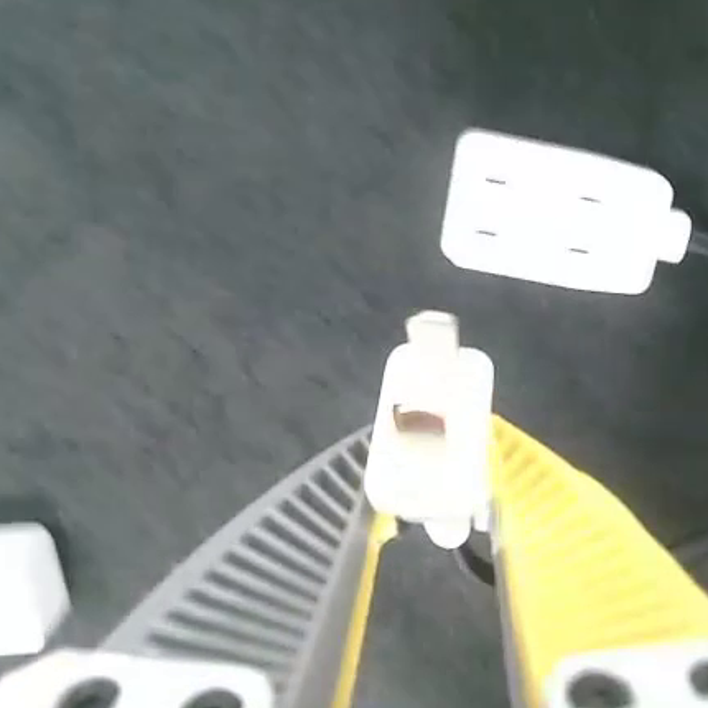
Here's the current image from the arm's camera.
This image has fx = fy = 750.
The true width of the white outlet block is three centimetres.
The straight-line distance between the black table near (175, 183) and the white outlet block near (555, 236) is ten centimetres.
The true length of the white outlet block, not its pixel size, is six centimetres.
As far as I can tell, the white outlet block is seventeen centimetres from the camera.
